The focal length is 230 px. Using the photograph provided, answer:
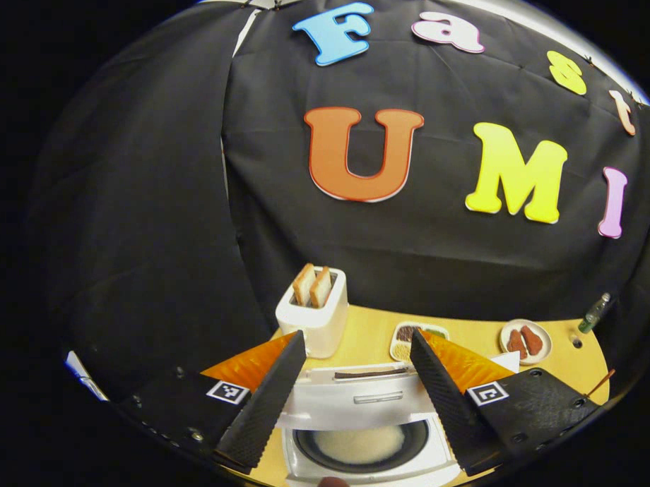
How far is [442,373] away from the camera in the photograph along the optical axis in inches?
3.18

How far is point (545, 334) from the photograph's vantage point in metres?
0.366

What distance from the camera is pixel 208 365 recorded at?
0.657 meters

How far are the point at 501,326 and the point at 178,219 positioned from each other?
3.235ft

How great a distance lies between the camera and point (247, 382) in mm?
84

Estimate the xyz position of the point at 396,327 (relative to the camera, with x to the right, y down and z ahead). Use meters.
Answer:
(0.179, 0.251, 0.530)

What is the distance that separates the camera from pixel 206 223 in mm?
604

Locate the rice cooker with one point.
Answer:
[368, 437]

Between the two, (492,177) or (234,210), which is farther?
(234,210)

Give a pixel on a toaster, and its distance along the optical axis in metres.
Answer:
(313,312), 0.415 metres

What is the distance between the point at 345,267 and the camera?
68.2cm

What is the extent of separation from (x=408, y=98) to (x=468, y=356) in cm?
62.2

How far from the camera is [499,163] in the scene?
0.430 metres

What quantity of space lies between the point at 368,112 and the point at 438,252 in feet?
1.581

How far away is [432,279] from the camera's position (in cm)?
61.4

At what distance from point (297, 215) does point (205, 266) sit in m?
0.340

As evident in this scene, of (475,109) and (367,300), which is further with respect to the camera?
(367,300)

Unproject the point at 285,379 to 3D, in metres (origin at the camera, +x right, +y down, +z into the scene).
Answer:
(-0.026, 0.084, 0.103)
